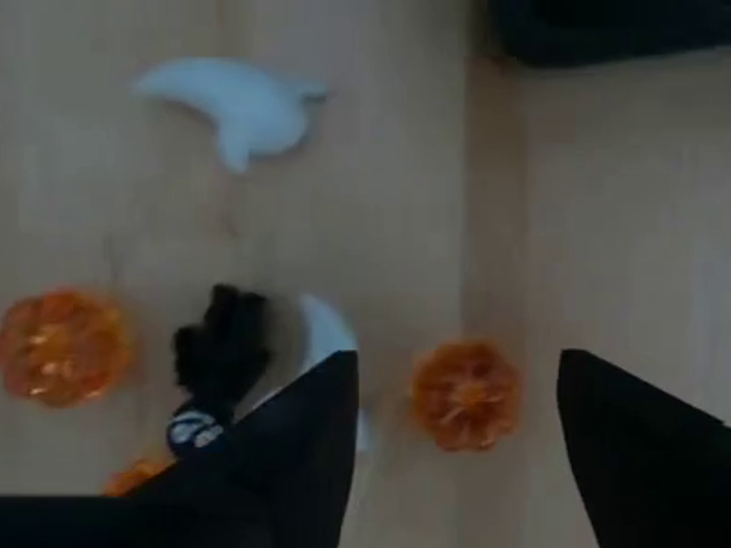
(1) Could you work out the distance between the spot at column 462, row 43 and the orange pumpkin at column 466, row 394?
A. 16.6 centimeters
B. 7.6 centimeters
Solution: B.
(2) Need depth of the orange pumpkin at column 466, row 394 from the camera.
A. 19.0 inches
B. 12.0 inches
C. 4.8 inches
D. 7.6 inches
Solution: C.
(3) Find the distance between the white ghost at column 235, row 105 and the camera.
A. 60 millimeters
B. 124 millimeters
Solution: B.
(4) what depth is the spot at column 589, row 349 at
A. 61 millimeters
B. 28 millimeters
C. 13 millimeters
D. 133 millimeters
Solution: D.
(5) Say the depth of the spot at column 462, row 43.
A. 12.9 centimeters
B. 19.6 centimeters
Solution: A.
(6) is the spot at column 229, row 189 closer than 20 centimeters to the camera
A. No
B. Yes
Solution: B.
